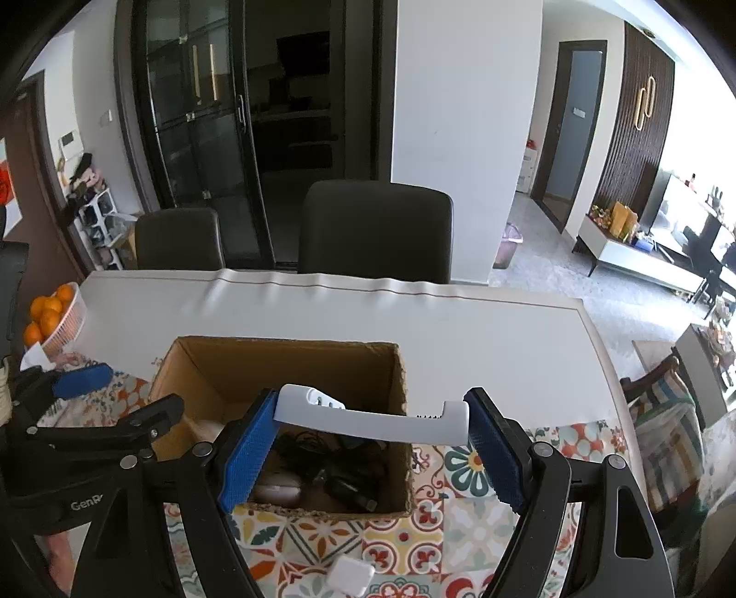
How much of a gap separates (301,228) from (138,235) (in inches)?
20.45

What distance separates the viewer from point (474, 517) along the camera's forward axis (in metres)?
0.263

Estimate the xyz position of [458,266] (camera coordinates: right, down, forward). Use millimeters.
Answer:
(484, -282, 1523)

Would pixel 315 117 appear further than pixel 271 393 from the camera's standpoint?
Yes

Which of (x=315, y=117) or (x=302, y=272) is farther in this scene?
(x=315, y=117)

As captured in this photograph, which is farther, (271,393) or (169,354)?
(169,354)

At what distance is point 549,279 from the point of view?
1764mm

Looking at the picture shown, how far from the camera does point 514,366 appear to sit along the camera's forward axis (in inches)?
16.33

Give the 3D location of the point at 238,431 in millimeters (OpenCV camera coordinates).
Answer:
(-43, 37, 78)

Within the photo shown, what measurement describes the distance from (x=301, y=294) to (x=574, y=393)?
1.716 feet

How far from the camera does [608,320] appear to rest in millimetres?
1504

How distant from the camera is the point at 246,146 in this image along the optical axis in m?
1.169

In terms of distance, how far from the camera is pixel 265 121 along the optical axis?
2.500 m

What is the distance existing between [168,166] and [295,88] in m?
1.996

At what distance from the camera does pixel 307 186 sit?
2673 mm

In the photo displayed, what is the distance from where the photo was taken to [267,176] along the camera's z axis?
2987 millimetres

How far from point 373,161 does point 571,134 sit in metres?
2.773

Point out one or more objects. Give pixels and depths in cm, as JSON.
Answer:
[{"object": "patterned cloth", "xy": [459, 519], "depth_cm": 26.3}, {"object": "white handset", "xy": [373, 416], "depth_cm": 9.5}]
